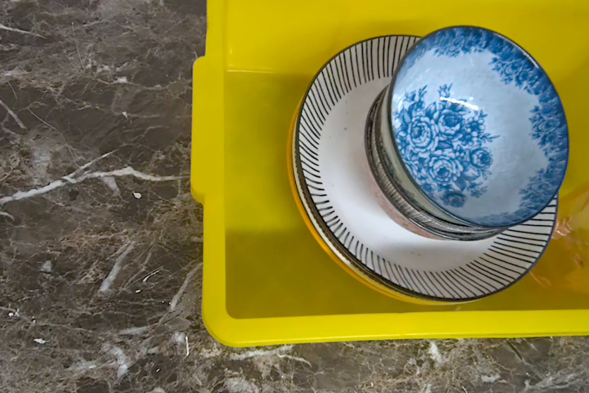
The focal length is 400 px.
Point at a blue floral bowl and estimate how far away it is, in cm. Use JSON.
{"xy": [471, 138], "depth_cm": 28.0}
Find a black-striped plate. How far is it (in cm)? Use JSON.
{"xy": [416, 267], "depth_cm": 28.8}
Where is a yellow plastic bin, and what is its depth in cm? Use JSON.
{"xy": [283, 16], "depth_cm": 31.1}
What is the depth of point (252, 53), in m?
0.35
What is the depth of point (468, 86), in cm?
27.3
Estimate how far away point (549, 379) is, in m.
0.31
